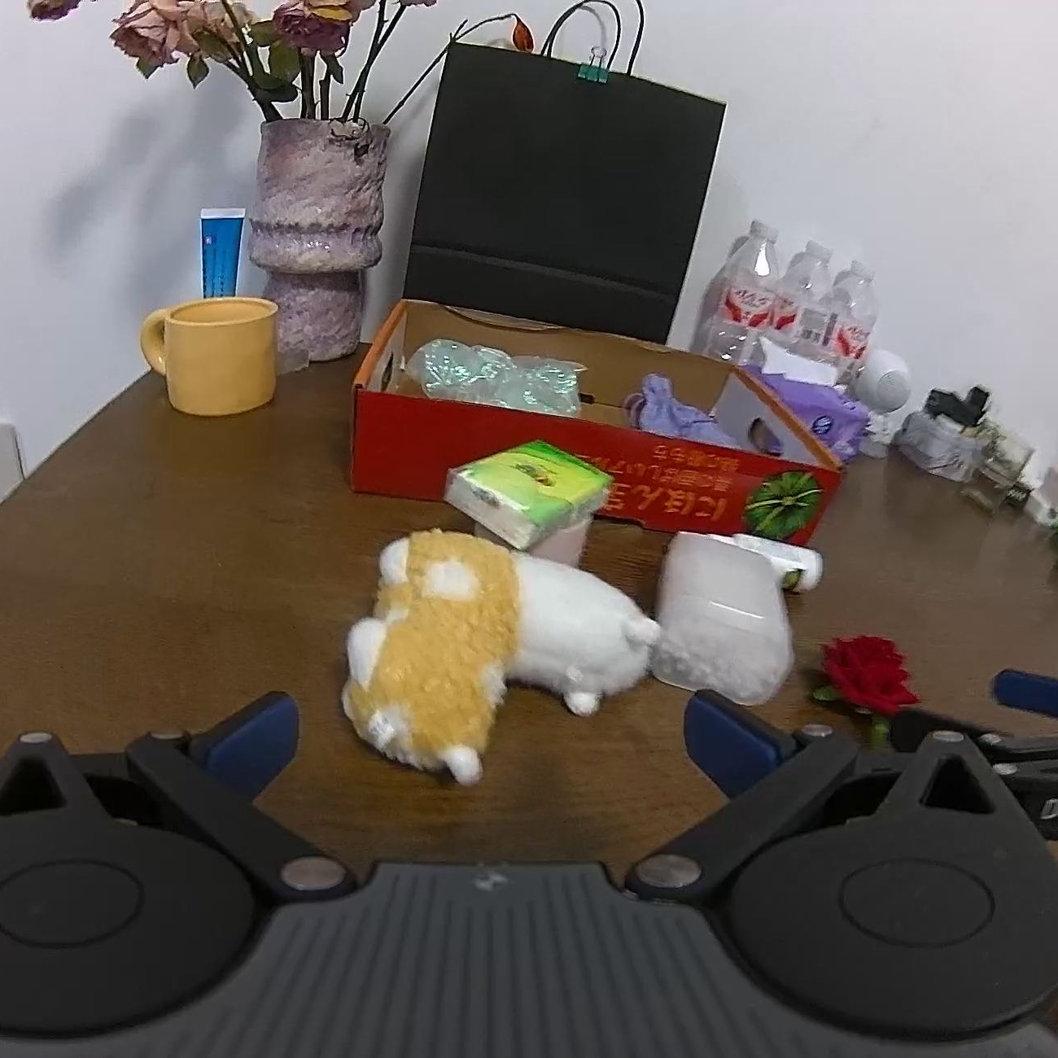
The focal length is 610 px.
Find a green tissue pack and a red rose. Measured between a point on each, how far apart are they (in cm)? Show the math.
Green tissue pack: at (526, 488), depth ~ 27.0 cm
Red rose: at (867, 671), depth ~ 26.9 cm
Gap across the image ~ 20.2 cm
Depth gap = 27.0 - 26.9 = 0.1 cm
Straight-line distance = sqrt(gap across the image**2 + depth gap**2) = sqrt(20.2**2 + 0.1**2) = 20.2 cm
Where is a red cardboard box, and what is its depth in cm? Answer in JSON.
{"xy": [457, 431], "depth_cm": 35.0}
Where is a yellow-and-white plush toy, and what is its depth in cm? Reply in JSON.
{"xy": [465, 652], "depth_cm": 21.2}
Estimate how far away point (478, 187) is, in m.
0.468
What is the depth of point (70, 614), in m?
0.249
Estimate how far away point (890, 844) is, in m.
0.055
